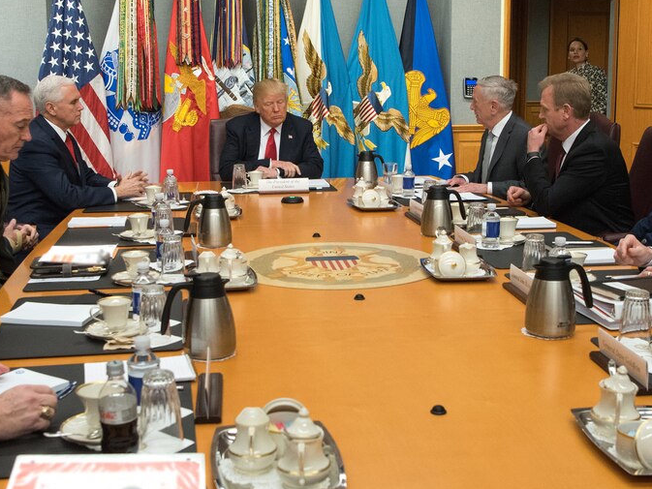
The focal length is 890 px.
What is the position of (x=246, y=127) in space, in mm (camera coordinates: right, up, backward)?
(-492, 725, -5529)

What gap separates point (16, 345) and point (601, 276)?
1.73m

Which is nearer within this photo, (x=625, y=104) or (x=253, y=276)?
(x=253, y=276)

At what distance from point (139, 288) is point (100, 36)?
5.03 metres

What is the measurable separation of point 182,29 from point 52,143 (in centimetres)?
247

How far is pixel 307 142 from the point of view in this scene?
5.63 metres

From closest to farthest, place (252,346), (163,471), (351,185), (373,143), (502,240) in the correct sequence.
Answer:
(163,471), (252,346), (502,240), (351,185), (373,143)

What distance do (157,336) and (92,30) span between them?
17.0 ft

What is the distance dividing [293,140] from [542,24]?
588 centimetres

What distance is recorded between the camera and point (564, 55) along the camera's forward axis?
34.6ft

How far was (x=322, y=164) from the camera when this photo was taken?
18.3ft

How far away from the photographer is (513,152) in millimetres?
4935

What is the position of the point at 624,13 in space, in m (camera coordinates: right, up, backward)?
(2.42, 1.88, -7.30)

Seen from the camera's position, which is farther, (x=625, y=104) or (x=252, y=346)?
(x=625, y=104)

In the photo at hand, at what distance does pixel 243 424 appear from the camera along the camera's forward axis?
142 cm

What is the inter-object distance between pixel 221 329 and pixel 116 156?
493 cm

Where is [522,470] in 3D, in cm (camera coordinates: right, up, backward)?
(32, -37, -148)

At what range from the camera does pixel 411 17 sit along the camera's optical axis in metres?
7.12

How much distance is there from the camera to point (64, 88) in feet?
14.2

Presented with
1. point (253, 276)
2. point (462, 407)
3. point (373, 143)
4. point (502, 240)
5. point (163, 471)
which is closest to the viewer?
point (163, 471)

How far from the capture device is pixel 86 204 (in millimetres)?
4377

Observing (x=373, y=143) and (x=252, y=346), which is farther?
(x=373, y=143)

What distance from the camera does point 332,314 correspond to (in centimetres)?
243
